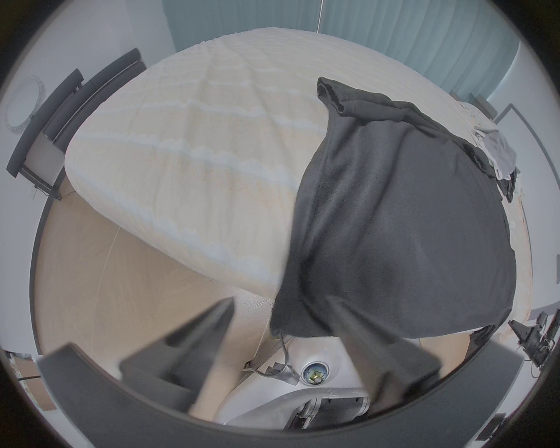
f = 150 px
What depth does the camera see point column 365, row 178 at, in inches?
It's 4.7 in away.
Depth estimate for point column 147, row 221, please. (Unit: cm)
About 11.4 cm from the camera.
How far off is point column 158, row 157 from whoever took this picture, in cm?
Looks like 12.6 cm.
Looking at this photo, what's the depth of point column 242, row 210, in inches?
Depth: 4.5 in.
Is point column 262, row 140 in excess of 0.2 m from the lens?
no
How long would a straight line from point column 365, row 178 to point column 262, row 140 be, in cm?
My estimate is 10.2 cm.
